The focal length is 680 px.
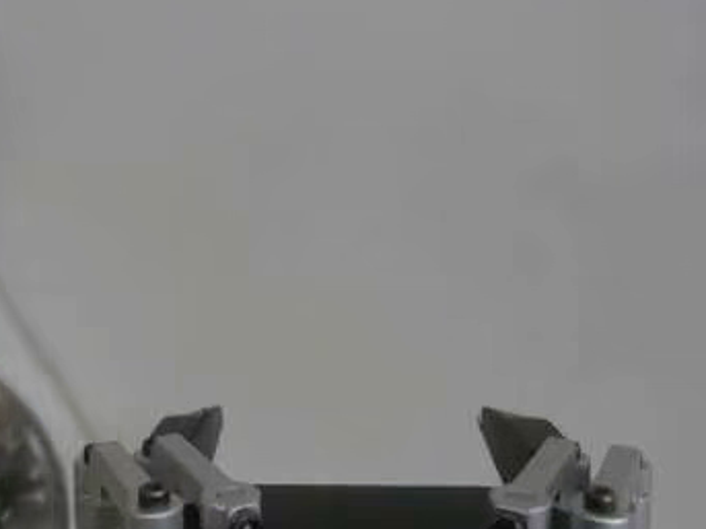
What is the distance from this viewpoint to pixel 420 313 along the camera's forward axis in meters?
0.445

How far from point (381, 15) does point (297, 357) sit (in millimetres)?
255

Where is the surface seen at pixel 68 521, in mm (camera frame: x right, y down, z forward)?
(-146, 132, 338)

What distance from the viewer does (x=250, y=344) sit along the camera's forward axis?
55.2cm

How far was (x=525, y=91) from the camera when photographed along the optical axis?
389 millimetres

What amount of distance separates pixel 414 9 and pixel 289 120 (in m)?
0.131

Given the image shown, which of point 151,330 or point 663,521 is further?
point 151,330

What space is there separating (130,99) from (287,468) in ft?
1.265

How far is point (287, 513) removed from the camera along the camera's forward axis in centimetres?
15.6

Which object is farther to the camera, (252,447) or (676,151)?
(252,447)

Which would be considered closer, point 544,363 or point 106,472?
point 106,472

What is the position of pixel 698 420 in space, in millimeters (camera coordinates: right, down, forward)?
(171, 77, 341)

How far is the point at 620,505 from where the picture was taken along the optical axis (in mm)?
149

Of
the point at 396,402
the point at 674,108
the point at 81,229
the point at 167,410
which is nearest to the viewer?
the point at 674,108

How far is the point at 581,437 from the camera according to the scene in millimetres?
378

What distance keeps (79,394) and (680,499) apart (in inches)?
23.43

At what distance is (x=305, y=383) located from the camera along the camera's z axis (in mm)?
514

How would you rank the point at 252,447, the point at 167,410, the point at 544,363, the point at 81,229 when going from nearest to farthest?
1. the point at 544,363
2. the point at 252,447
3. the point at 167,410
4. the point at 81,229

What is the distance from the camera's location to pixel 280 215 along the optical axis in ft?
1.728

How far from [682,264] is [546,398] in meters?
0.106

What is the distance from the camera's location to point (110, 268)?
68.0cm

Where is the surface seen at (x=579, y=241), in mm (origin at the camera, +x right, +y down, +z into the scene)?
(124, -13, 375)

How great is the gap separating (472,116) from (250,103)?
0.685 ft
